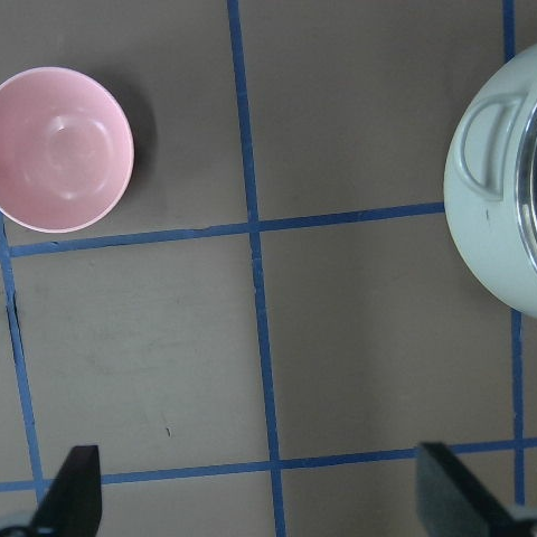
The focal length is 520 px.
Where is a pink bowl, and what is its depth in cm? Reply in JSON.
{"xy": [53, 148], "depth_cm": 47.4}
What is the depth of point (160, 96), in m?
0.473
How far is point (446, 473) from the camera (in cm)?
12.7
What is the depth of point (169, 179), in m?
0.483
